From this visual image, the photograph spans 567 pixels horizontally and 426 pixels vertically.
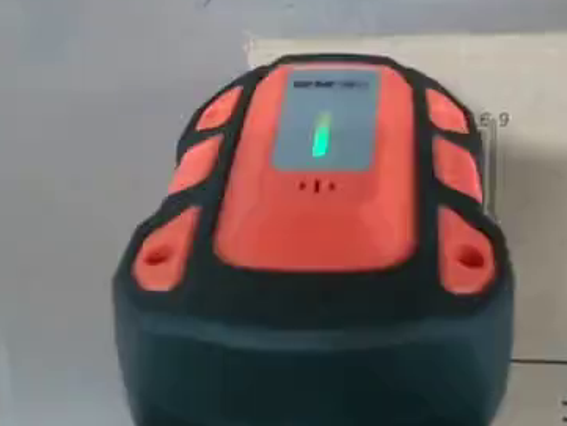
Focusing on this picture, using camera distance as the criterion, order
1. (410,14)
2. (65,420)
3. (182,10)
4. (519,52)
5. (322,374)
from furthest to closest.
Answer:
(65,420)
(182,10)
(410,14)
(519,52)
(322,374)

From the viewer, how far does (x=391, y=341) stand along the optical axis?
0.248 feet

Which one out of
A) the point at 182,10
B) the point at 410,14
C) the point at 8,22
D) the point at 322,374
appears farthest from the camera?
the point at 8,22

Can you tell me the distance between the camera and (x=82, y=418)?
0.536m

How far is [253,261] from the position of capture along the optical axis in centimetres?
8.6

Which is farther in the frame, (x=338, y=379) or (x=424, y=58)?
(x=424, y=58)

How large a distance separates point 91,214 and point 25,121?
0.277ft

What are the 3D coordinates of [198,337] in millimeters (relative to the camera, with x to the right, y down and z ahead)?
(-10, 16, 79)

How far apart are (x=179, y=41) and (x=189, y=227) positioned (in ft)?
1.231

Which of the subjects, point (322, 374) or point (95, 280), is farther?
point (95, 280)

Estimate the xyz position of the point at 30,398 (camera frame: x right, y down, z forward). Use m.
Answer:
(-0.207, 0.154, 0.544)

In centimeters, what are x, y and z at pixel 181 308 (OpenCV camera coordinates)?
(-1.3, 1.2, 8.1)

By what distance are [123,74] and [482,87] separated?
337 millimetres

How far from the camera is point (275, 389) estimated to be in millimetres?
79

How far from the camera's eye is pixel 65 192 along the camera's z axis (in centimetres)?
49.2

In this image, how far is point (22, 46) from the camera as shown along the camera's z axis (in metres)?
0.474

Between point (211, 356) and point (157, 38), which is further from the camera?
point (157, 38)

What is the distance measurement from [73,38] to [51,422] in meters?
0.315

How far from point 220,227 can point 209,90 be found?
36.7 centimetres

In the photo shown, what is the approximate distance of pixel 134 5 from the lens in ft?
1.462

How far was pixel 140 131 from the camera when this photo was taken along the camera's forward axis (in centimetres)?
46.6

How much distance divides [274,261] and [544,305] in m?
0.134

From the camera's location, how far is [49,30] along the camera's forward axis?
1.529ft
